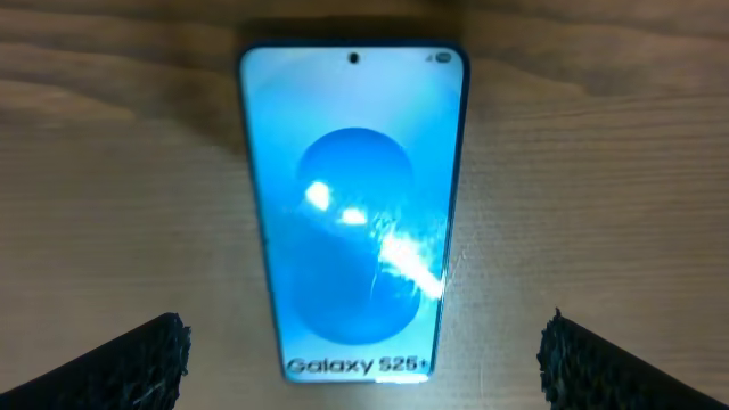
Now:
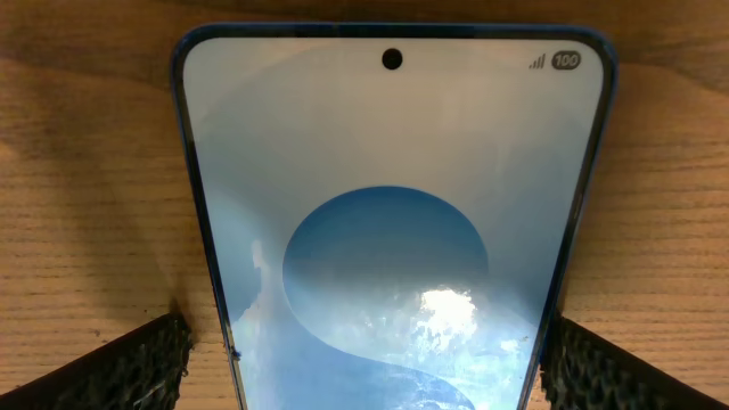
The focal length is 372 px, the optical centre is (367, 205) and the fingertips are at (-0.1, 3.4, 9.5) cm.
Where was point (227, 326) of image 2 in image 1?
[262, 221]
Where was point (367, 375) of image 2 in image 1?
[351, 250]
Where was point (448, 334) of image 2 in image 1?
[394, 221]
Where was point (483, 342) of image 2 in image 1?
[417, 225]
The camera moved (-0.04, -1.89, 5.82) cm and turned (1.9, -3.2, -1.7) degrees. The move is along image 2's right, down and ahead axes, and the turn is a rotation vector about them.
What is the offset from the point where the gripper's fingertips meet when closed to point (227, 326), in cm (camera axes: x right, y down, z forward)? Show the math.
In image 1: (262, 221)
Lens distortion: small
Corrected for the turn = (262, 221) rotated by (-1.9, 3.2, 1.7) degrees = (283, 230)
Disparity in y = 230 - 326 = -96 px
Pixels from centre = 230 - 205 = 25 px
Depth = (focal length × move down - pixels from centre × move ahead) / disparity = (372 × (-1.89) - 25 × 5.82) / (-96) = (-703.08 - 145.5) / (-96) = -848.58 / (-96) = 8.8 cm
Right of the camera = (x - centre x) × depth / focal length = (227 - 367) × 8.8 / 372 = -3.3 cm
Down from the camera = (y - centre y) × depth / focal length = (326 - 205) × 8.8 / 372 = 2.9 cm
From the fingertips = (right, down, depth) - fingertips = (-3.3, 2.9, 8.8) - (-0.1, 3.4, 9.5) = (-3.2, -0.5, -0.7) cm
Between the fingers? maybe
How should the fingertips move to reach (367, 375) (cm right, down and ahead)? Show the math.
In image 1: (351, 250)
Lens distortion: small
Corrected for the turn = (351, 250) rotated by (-1.9, 3.2, 1.7) degrees = (370, 262)
Disparity in y = 262 - 375 = -113 px
Pixels from centre = 262 - 205 = 57 px
Depth = (focal length × move down - pixels from centre × move ahead) / disparity = (372 × (-1.89) - 57 × 5.82) / (-113) = (-703.08 - 331.74) / (-113) = -1034.82 / (-113) = 9.2 cm
Right of the camera = (x - centre x) × depth / focal length = (367 - 367) × 9.2 / 372 = 0.0 cm
Down from the camera = (y - centre y) × depth / focal length = (375 - 205) × 9.2 / 372 = 4.2 cm
From the fingertips = (right, down, depth) - fingertips = (0.0, 4.2, 9.2) - (-0.1, 3.4, 9.5) = (0.1, 0.8, -0.3) cm
Between the fingers? yes
